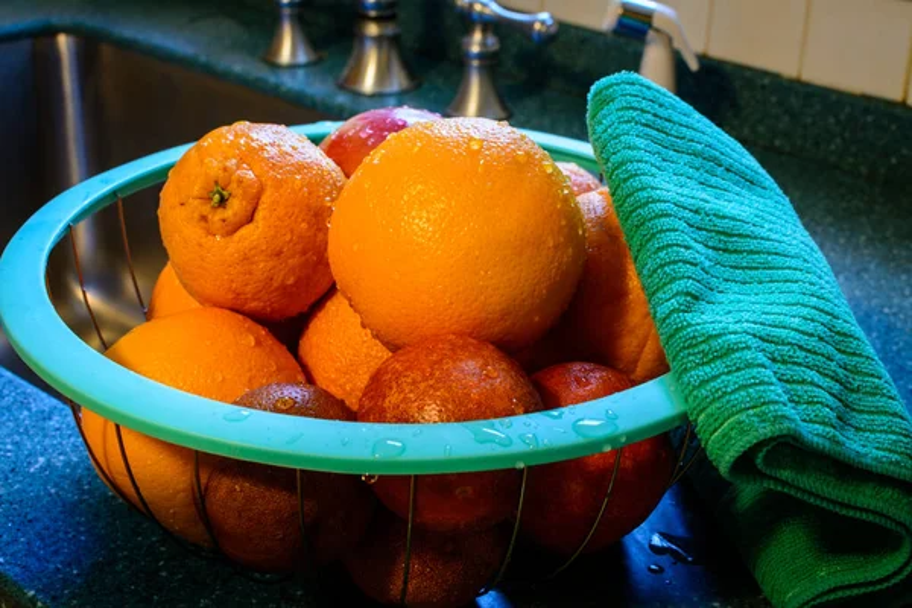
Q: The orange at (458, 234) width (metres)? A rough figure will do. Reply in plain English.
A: A grasp on the orange at (458, 234) requires a jaw opening of about 0.09 m.
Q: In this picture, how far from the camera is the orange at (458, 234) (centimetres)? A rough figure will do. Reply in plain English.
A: The orange at (458, 234) sits 52 cm from the camera.
